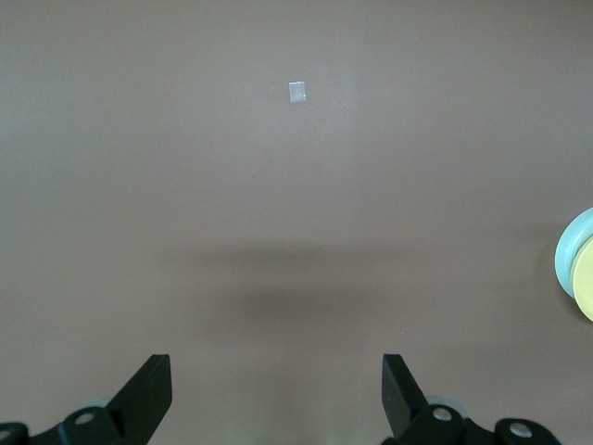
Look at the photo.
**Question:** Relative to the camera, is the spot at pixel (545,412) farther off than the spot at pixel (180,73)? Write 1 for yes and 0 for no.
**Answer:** 1

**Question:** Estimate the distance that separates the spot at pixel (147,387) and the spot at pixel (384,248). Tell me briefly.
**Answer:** 51.0 centimeters or so.

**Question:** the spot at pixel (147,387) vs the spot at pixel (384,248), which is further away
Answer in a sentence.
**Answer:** The farther one is the spot at pixel (384,248).

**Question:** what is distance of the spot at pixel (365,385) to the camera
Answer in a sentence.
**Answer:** The camera is 64.2 centimeters from the spot at pixel (365,385).

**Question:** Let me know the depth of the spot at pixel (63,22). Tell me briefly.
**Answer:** Estimated at 54.6 centimeters.

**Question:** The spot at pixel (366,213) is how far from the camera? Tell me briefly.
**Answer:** Around 58.9 centimeters.

